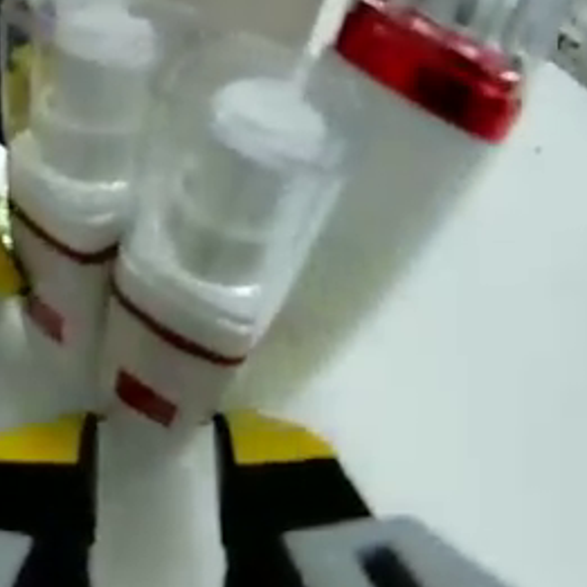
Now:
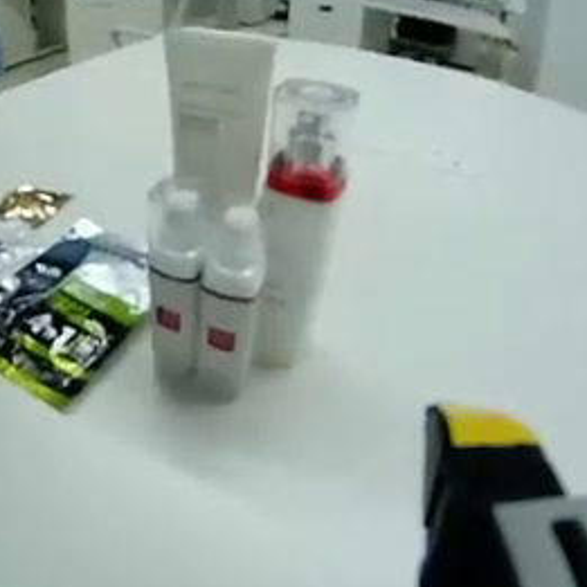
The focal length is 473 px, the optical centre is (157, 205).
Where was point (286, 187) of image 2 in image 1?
[385, 65]
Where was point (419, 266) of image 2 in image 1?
[491, 280]
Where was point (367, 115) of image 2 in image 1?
hidden
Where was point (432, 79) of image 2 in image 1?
hidden
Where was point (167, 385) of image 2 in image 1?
[35, 398]
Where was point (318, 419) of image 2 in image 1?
hidden
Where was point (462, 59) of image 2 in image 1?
hidden
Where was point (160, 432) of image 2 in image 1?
out of view
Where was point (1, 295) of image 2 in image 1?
out of view
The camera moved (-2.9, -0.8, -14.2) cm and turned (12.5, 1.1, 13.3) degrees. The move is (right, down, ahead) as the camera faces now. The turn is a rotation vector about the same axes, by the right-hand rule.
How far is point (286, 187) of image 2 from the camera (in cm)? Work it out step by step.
Match in image 1: (385, 65)
Lens distortion: too large to triangulate
Depth by eye ≈ 21.9 cm
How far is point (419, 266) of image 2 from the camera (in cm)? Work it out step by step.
Match in image 1: (491, 280)
Lens distortion: too large to triangulate
Depth by eye ≈ 34.2 cm
